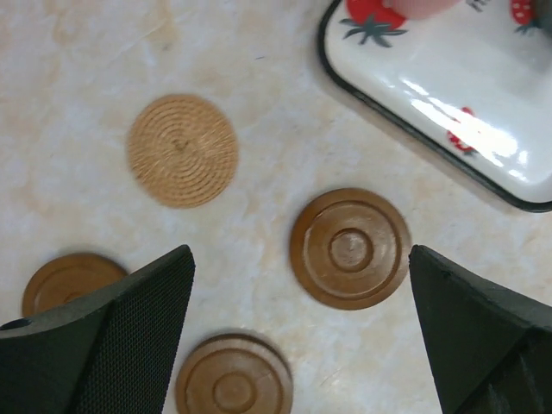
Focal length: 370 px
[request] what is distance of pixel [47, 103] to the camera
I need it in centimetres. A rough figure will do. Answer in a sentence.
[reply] The depth is 35 centimetres.
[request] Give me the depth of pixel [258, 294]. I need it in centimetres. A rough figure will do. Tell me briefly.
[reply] About 35 centimetres from the camera.
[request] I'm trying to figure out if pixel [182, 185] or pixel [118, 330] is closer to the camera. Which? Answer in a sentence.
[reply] Pixel [118, 330] is closest.
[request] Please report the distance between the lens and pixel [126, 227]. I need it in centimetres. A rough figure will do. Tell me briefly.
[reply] About 35 centimetres.
